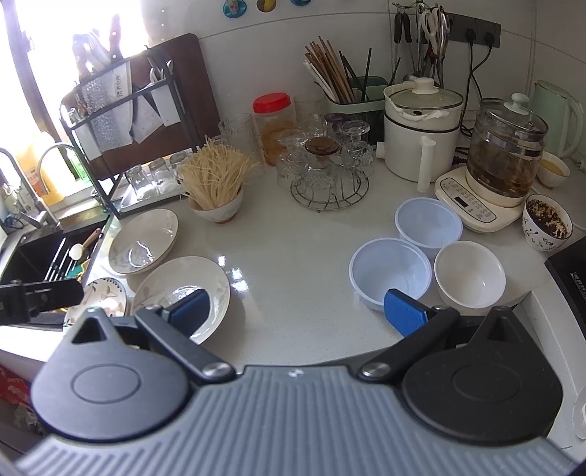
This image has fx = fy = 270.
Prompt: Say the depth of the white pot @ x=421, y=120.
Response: roughly 453 millimetres

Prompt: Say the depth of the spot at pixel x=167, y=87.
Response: roughly 463 millimetres

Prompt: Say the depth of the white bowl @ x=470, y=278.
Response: roughly 369 millimetres

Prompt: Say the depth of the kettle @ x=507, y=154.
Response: roughly 362 millimetres

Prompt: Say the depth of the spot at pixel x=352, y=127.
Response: roughly 508 millimetres

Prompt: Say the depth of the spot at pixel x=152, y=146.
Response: roughly 620 millimetres

